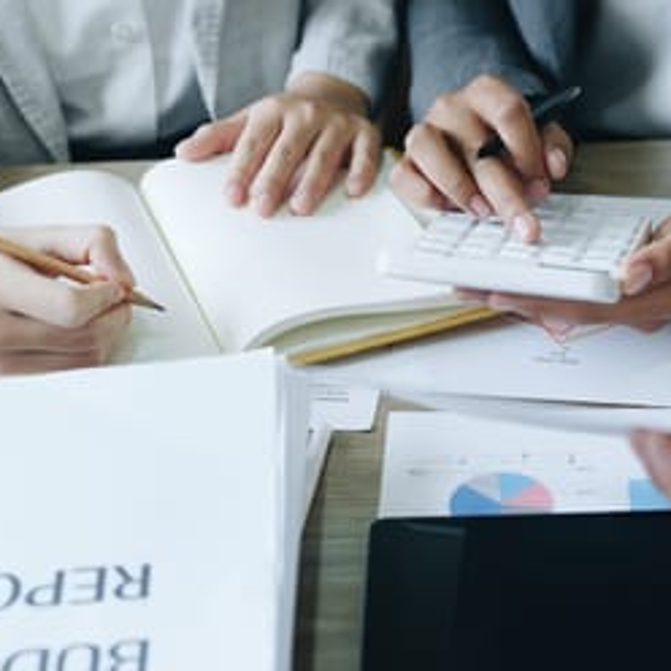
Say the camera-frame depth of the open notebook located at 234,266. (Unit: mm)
867 mm
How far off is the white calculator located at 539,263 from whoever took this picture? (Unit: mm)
830 mm
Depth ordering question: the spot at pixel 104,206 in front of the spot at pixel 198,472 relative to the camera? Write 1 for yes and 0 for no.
0
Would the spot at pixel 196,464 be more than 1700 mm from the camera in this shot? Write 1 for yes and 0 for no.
0
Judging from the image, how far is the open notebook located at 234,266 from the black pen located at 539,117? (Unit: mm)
178 mm
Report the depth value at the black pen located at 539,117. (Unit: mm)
959 mm
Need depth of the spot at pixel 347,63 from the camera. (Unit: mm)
1068 mm
